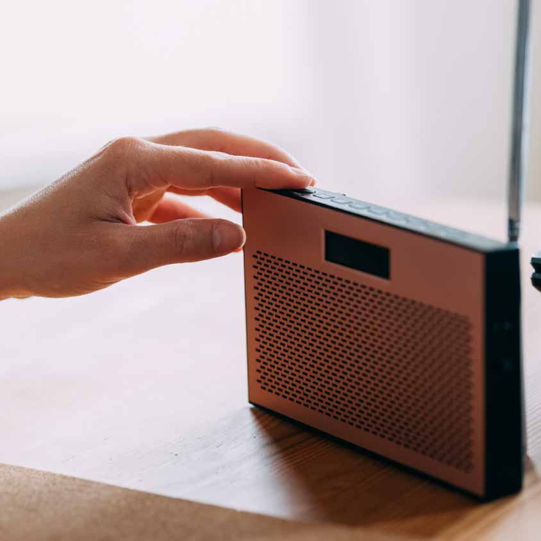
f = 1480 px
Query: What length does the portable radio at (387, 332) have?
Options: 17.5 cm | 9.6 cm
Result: 17.5 cm
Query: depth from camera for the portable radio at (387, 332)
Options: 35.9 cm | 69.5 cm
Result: 69.5 cm
